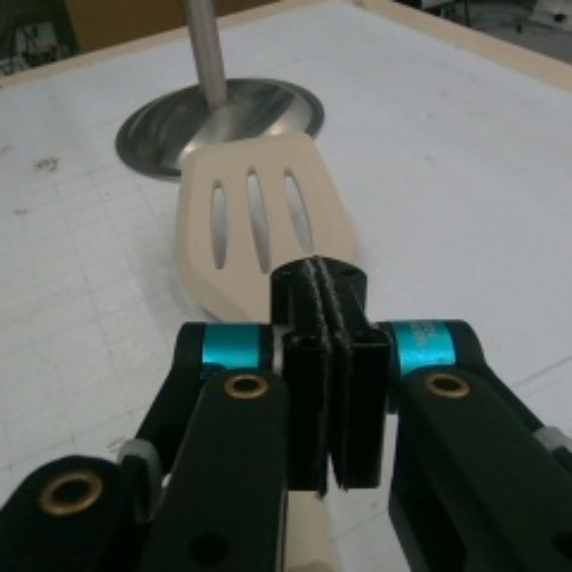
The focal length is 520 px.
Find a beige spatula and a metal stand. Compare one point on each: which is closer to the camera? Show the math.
Beige spatula: pixel (258, 172), depth ≈ 23.9 cm
Metal stand: pixel (220, 113), depth ≈ 35.8 cm
Compare the depths: 23.9 < 35.8
Closer to the camera: beige spatula
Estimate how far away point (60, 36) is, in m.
2.18
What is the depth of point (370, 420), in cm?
7.6
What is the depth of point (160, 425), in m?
0.07
